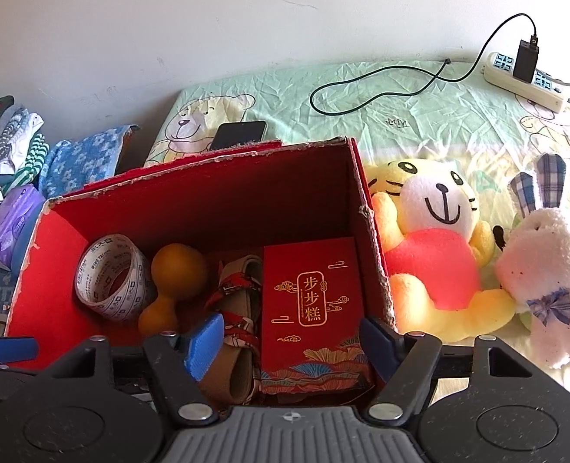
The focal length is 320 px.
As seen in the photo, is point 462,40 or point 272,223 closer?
point 272,223

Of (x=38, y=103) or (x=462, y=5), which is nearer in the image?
(x=462, y=5)

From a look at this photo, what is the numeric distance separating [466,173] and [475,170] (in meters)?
0.017

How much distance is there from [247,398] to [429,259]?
168mm

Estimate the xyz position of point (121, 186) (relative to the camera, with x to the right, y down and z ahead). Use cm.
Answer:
(-13.5, -3.8, 24.4)

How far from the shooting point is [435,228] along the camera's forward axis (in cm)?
23.1

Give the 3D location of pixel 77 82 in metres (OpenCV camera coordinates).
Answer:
(-0.449, -0.324, 0.542)

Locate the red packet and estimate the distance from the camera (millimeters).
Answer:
(311, 304), 245 millimeters

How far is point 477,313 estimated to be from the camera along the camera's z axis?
20.6 centimetres

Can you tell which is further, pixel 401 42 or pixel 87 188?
pixel 401 42

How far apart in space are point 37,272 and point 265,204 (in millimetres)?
219

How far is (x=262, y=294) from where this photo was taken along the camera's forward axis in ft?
0.846

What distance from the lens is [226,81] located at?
1.803 ft

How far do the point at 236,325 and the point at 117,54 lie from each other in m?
0.571

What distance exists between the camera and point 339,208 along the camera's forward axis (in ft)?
0.913

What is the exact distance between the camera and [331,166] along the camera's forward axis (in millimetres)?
239

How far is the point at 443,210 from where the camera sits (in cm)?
23.5

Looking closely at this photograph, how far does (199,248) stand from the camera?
323mm
